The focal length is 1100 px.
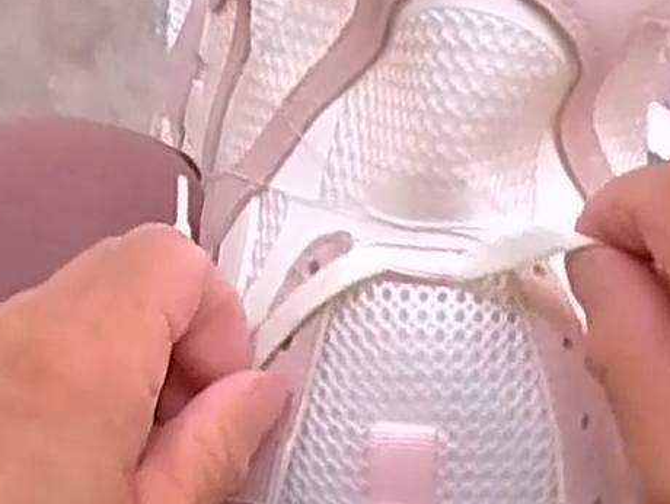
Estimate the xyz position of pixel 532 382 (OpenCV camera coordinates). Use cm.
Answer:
(4.4, 3.0, 24.5)

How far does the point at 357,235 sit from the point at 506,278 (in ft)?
0.116

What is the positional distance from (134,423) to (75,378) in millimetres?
15

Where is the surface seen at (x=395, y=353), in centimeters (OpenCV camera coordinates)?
(1.4, 2.3, 24.6)

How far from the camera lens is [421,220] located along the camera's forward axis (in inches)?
9.78

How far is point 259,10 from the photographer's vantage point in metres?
0.287

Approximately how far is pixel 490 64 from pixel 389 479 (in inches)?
3.70

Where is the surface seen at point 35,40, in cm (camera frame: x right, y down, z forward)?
(-22.3, -15.6, 83.4)

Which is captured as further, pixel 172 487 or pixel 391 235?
pixel 391 235

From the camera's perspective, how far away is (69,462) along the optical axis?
19.6 centimetres

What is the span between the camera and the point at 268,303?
0.263 meters

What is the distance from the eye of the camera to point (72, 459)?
197 mm

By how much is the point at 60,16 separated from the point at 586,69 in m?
0.652

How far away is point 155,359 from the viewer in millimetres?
215

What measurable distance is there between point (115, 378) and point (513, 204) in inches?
4.06

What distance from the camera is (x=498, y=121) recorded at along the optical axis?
0.796ft

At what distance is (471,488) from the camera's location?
0.801 ft

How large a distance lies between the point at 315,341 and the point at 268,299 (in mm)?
19

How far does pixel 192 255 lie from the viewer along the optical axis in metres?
0.240
